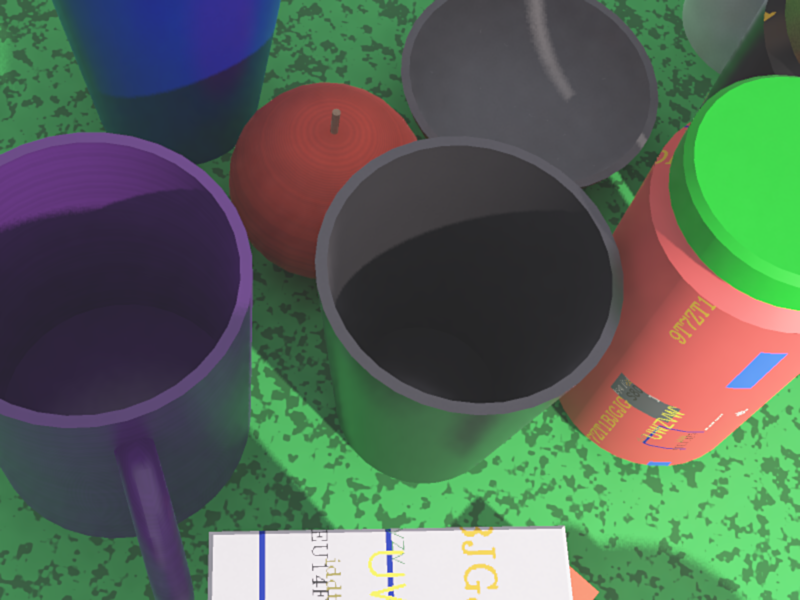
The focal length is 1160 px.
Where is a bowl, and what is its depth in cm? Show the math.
Pixel: (533, 80)
Endpoints: (408, 36), (655, 116)
Size in pixels = √((655 - 408)² + (116 - 36)²) = 260 px
True size ≈ 9.4 cm
Distance = focal length × true size / size in pixels = 1160 × 9.4 / 260 = 41.9 cm
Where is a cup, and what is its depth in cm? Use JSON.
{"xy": [459, 300], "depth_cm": 37.8}
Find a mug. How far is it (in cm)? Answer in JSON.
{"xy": [119, 335], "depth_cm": 38.1}
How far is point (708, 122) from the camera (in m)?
0.28
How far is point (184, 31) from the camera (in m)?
0.33
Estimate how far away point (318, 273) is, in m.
0.29
